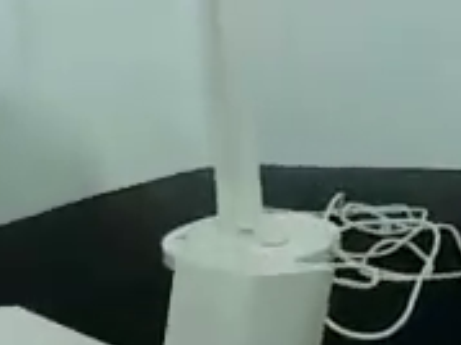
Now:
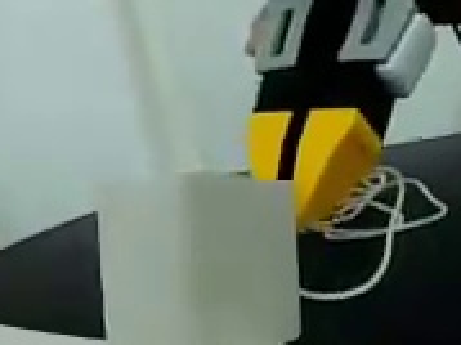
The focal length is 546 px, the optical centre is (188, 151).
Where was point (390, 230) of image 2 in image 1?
[419, 278]
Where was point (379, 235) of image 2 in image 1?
[408, 281]
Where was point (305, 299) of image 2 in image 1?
[329, 337]
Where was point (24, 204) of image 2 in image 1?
[87, 169]
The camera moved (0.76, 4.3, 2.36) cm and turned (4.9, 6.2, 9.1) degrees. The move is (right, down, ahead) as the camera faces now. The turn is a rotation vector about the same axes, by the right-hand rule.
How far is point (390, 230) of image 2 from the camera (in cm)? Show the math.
Same point in image 1: (419, 278)
Lens distortion: too large to triangulate
Depth by eye ≈ 32.6 cm
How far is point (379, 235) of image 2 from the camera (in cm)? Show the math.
Same point in image 1: (408, 281)
Lens distortion: too large to triangulate
Depth by eye ≈ 33.1 cm
